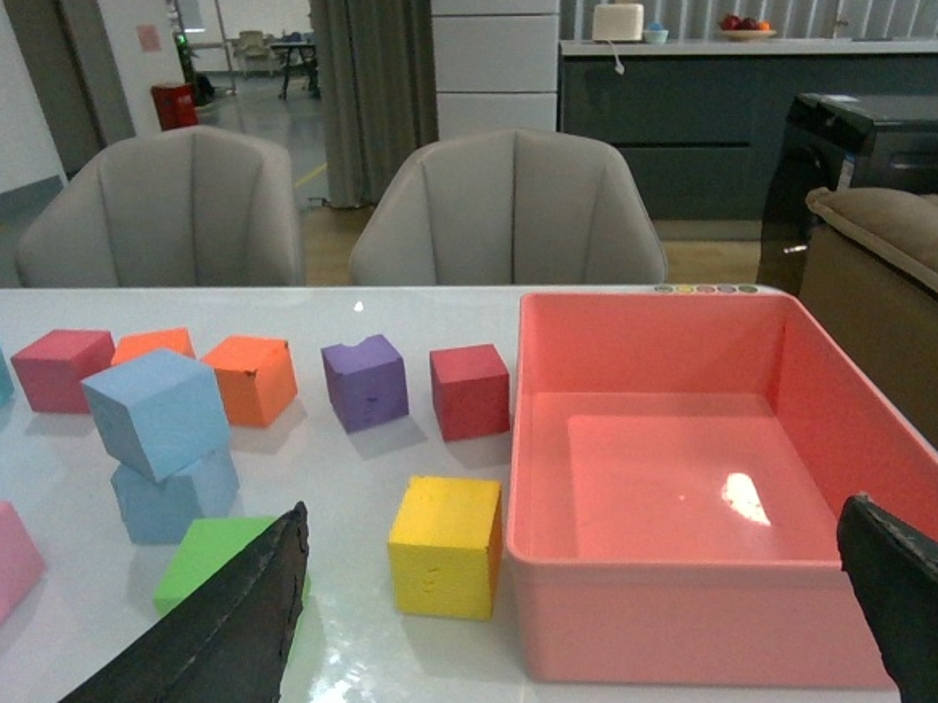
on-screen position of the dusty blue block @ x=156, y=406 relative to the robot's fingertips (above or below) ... Above.
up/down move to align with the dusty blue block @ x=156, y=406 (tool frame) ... Down 152mm.
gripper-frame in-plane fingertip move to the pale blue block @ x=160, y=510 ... Left 243mm, down 236mm.
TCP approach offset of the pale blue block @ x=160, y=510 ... 261mm.
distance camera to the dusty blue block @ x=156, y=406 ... 407mm.
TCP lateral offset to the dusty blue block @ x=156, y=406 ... Left 225mm.
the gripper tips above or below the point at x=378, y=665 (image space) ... Above.
